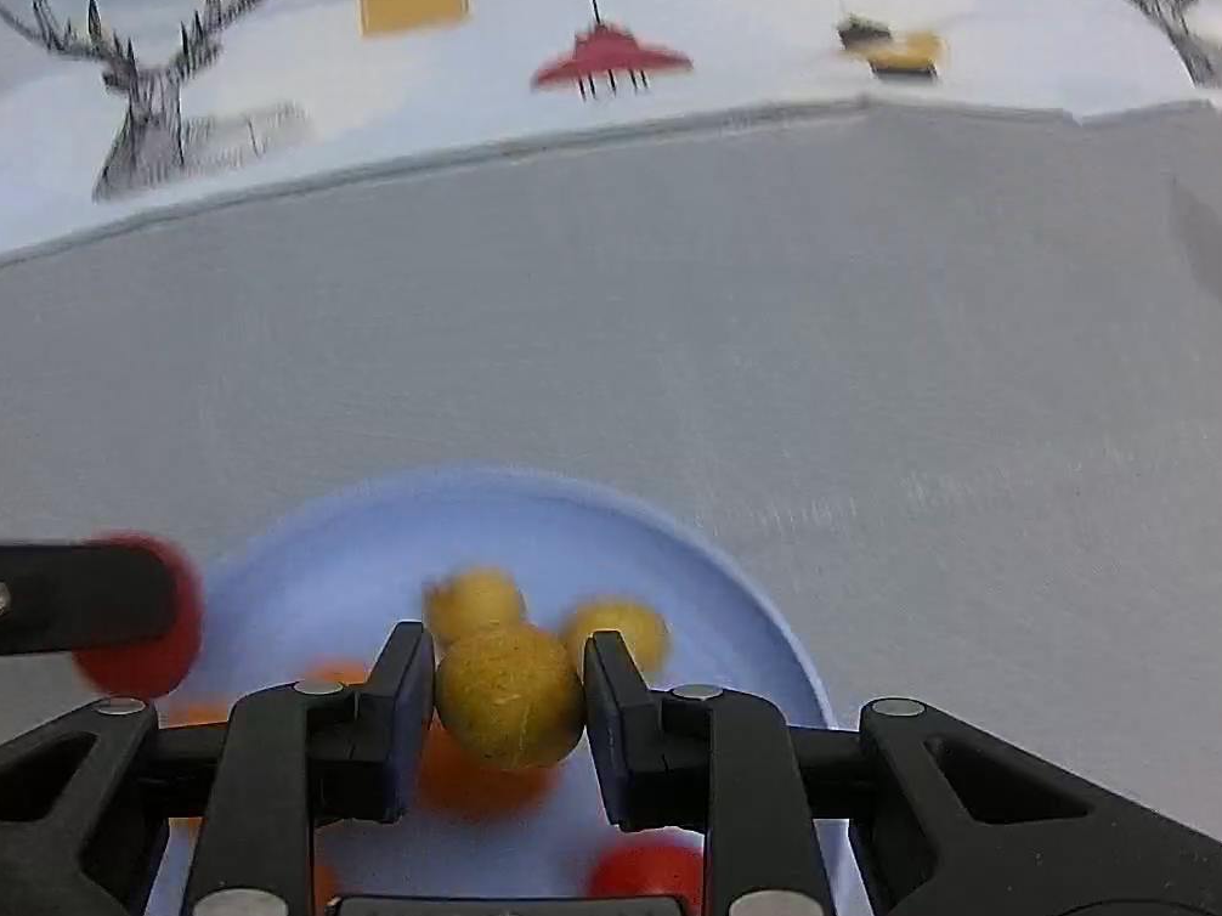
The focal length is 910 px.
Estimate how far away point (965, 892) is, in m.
0.056
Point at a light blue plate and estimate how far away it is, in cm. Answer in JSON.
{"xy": [326, 584], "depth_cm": 26.5}
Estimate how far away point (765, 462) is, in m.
0.282
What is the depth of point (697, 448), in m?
0.289
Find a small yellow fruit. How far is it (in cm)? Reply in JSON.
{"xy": [508, 688], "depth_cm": 13.0}
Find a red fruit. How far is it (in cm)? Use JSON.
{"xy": [656, 864], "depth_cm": 19.2}
